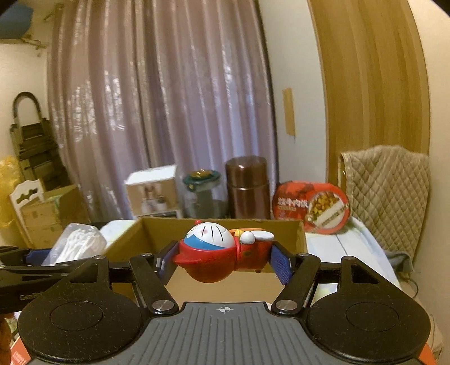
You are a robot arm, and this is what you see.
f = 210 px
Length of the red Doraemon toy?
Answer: 0.05 meters
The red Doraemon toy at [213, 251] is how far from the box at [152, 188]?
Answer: 0.42 meters
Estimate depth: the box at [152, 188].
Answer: 0.50 meters
